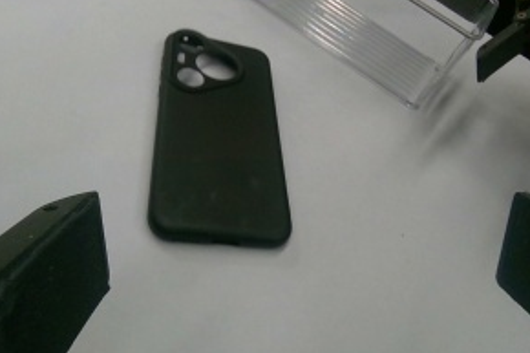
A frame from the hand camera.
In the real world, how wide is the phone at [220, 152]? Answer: Roughly 77 mm
